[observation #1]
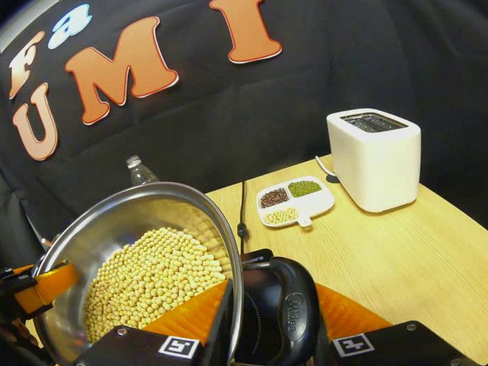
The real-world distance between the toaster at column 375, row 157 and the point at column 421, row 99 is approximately 56.4 centimetres.
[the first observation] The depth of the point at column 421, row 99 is 52.9 centimetres.
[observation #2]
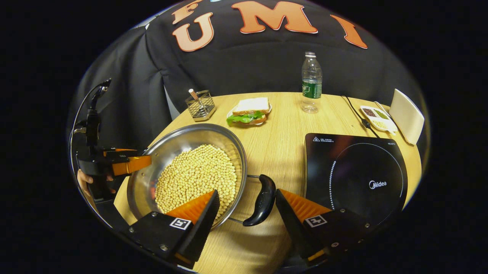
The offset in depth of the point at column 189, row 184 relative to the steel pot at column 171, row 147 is -4.7 centimetres.
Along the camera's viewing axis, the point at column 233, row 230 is 14.6 centimetres out.
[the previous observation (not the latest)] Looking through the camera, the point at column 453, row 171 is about 53.5 centimetres away.
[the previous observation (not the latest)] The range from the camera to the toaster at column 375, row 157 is 28.7 centimetres.
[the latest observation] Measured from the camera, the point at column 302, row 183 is 19.5 centimetres away.
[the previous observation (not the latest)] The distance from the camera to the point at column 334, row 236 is 33.8 centimetres.
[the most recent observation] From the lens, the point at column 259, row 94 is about 54.9 centimetres away.
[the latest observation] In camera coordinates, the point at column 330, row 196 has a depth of 11.8 centimetres.
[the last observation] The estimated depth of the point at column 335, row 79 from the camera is 40.8 centimetres.
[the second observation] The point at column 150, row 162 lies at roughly 20.3 centimetres from the camera.
